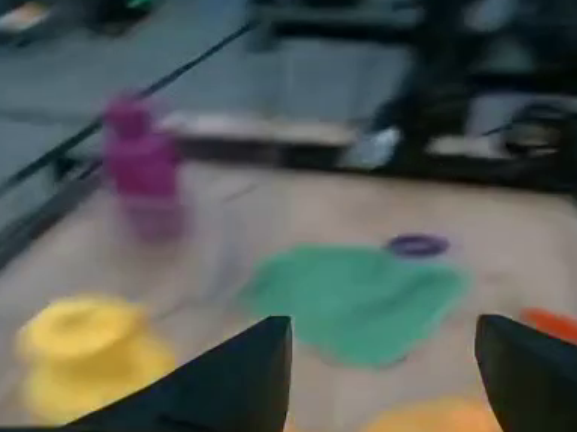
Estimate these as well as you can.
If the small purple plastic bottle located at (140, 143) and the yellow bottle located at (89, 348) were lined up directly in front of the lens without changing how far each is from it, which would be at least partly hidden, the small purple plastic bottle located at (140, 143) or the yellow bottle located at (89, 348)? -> the small purple plastic bottle
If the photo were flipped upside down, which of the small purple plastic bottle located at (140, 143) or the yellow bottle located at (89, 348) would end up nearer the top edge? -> the yellow bottle
